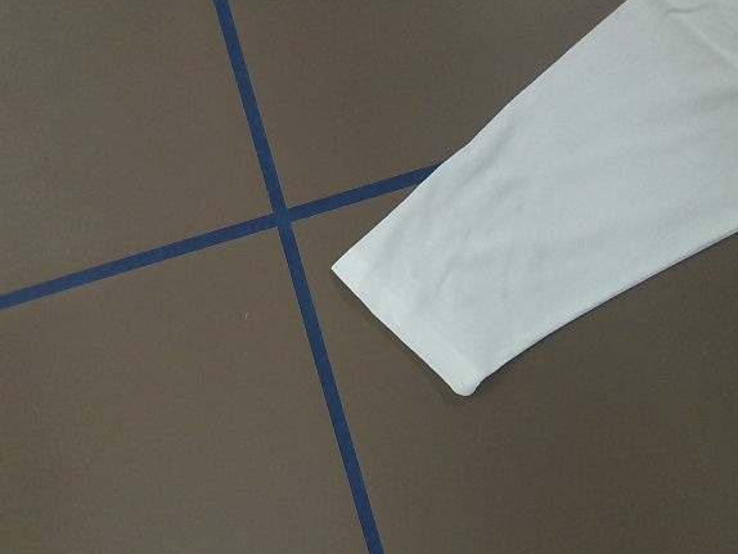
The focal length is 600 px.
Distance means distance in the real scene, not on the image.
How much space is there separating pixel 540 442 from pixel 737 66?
293 mm

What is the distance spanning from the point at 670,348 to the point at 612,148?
0.142 meters

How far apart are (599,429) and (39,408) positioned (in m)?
0.387

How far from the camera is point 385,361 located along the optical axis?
0.409m

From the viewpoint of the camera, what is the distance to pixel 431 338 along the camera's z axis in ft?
1.336

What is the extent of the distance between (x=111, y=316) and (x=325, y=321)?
15.2 cm

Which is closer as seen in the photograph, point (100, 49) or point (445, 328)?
point (445, 328)

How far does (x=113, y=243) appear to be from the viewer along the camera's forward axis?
427 millimetres

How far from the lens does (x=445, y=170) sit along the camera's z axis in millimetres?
417

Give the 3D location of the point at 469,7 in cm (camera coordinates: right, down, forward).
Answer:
(7.2, -19.2, 42.7)

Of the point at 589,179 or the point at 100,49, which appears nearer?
the point at 589,179

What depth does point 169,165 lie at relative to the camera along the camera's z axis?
1.410ft

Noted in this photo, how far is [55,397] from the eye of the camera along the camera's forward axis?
1.377ft

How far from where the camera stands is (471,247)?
412mm

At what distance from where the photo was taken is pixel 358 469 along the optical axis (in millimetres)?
404

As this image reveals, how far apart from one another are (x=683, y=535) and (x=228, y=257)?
0.358m

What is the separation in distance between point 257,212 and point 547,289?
8.17 inches

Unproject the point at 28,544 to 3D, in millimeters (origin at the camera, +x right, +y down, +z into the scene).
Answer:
(-236, 186, 412)

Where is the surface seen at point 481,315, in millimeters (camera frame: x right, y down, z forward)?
(77, 26, 407)

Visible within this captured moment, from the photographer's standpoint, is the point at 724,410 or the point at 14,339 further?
the point at 14,339

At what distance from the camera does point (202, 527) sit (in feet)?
1.332
